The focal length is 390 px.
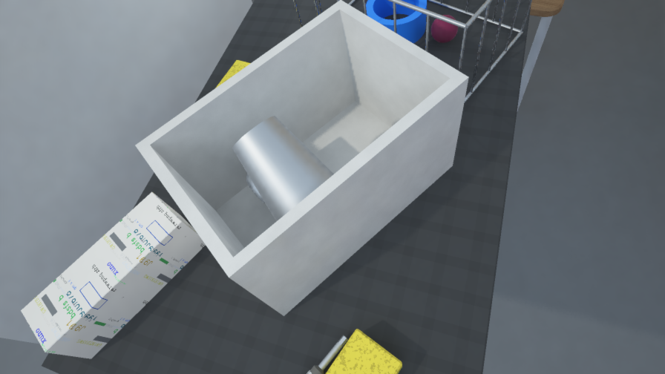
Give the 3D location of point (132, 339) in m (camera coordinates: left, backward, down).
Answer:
(0.255, -0.497, 0.195)

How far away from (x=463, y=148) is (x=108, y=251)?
0.48 meters

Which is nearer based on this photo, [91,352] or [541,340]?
[91,352]

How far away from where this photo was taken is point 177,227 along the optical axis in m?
0.48

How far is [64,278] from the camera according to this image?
471mm

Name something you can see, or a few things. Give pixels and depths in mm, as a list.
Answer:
- ball (443, 30): 621 mm
- cup (280, 165): 375 mm
- box (113, 280): 459 mm

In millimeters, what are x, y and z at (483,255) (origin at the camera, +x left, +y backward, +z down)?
(-183, -473, 83)

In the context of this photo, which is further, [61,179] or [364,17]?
[61,179]

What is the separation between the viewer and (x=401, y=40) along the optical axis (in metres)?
0.43

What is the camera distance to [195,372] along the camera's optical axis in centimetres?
46.4

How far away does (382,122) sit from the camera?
592 mm

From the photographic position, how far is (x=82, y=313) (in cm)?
44.5

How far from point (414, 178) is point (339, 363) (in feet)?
0.74

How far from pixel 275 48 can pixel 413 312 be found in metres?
0.35

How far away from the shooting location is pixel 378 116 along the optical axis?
593mm

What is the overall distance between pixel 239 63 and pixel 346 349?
500 mm

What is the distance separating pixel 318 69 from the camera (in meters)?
0.52

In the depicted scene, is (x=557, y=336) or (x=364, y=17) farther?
(x=557, y=336)
